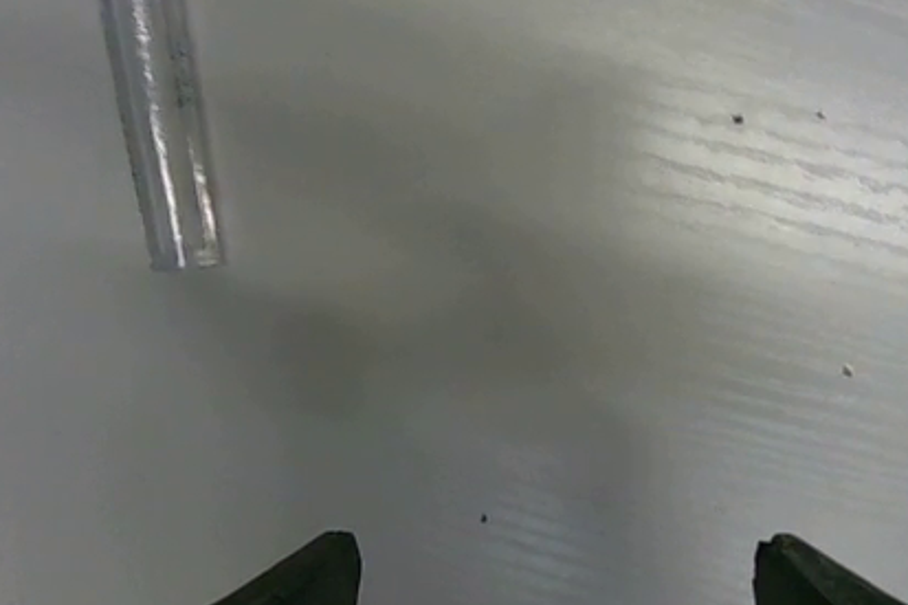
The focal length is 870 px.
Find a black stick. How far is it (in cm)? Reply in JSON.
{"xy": [159, 106], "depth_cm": 16.7}
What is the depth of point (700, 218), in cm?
18.1
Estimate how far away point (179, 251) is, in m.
0.175
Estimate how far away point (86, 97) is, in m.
0.175
